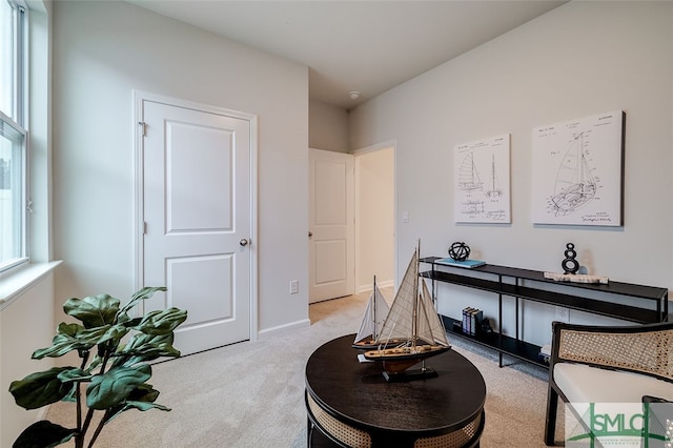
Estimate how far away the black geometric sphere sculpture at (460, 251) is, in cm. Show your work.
Opposite edges: (447, 251), (470, 251)
Actual size ≈ 21.5 cm
Apparent size = 470 - 447 = 23 px
Focal length ≈ 300 px
Distance = focal length × actual size / apparent size = 300 × 21.5 / 23 = 280.4 cm
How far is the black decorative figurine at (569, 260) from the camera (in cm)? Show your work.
Opposite edges: (570, 242), (570, 274)
Actual size ≈ 22.7 cm
Apparent size = 274 - 242 = 32 px
Distance = focal length × actual size / apparent size = 300 × 22.7 / 32 = 212.8 cm
